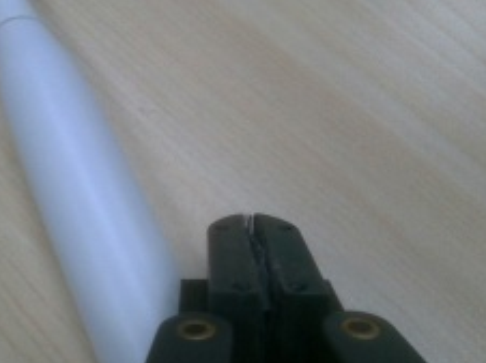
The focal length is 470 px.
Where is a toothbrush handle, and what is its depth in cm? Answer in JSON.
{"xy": [74, 179], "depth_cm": 12.1}
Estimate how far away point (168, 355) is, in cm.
6.5
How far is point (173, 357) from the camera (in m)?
0.065
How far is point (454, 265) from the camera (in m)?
0.132
